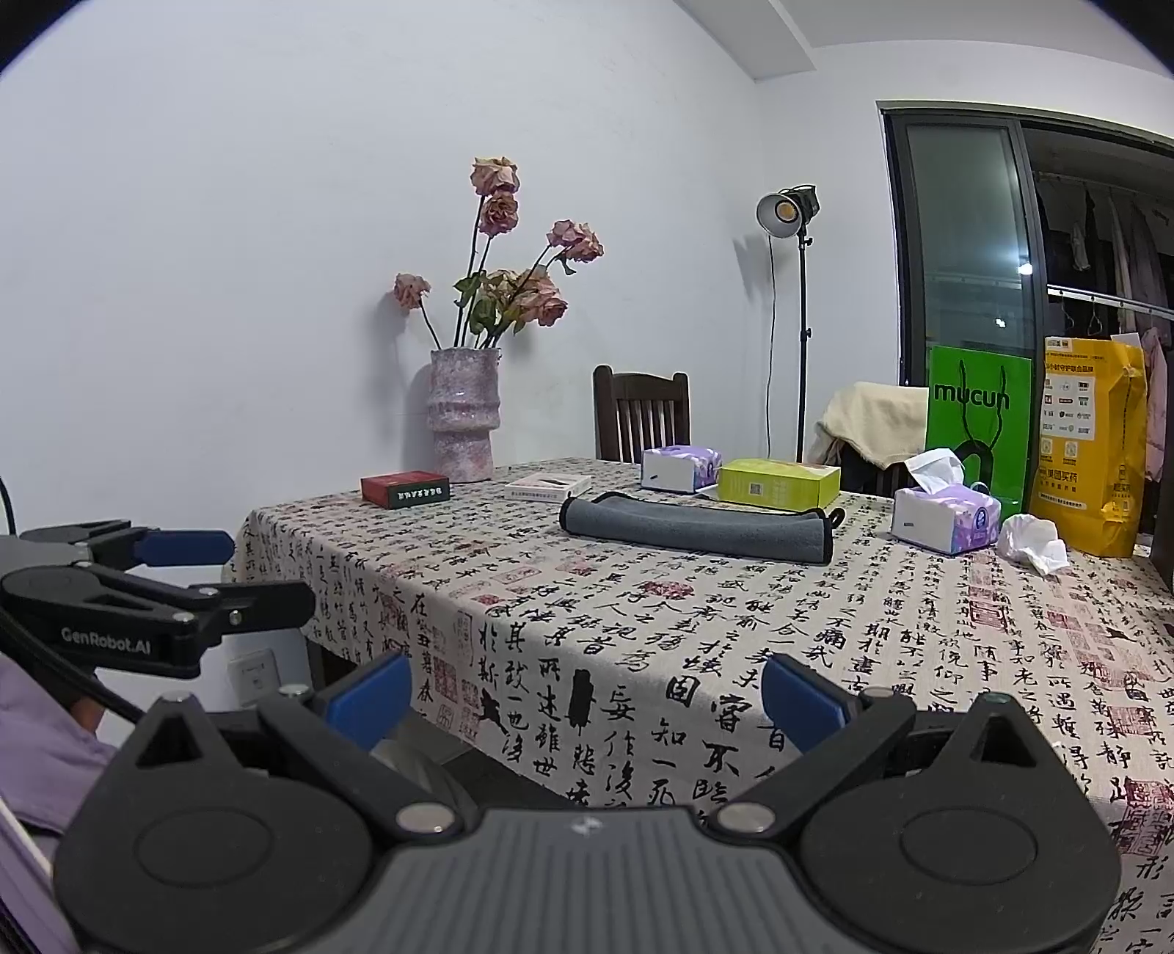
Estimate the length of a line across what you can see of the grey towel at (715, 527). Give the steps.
Real size ≈ 28.8 cm
Edge pixels: (560, 517), (831, 536)
Size in pixels = √((831 − 560)² + (536 − 517)²) = 272 px
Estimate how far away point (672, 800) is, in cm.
29.7
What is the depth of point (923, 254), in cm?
177.6
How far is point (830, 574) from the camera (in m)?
0.480
